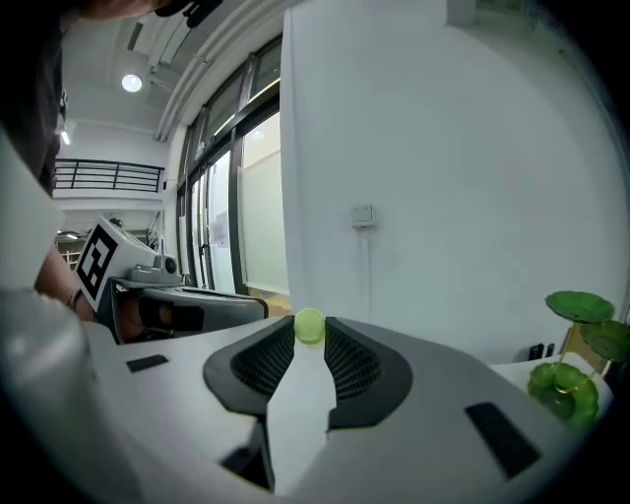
From where this photo was taken, how far away is the point at (x=289, y=209)?
27.5 inches or so.
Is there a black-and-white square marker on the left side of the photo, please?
Yes, there is.
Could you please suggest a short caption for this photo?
Gripper view inside a bright white room
What's the depth to the small yellow-green ball at (x=309, y=326)?
4.0 inches from the camera.
I'd like to know the distance between the point at (x=323, y=218) and the small yellow-green ball at (x=309, y=326).
It comes to 22.2 inches.
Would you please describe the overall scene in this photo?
This is a fisheye view from a gripper in a bright room with white walls and tall dark-framed glass doors or windows. The gripper's black ribbed fingers are in the foreground with a round yellow-green item at their tips, and part of a person and another device with a black-and-white marker are on the left. Green, leaf-like round shapes stand on the right.
Could you estimate how far the point at (x=323, y=218) is from the camera?
The point at (x=323, y=218) sits about 25.0 inches away.
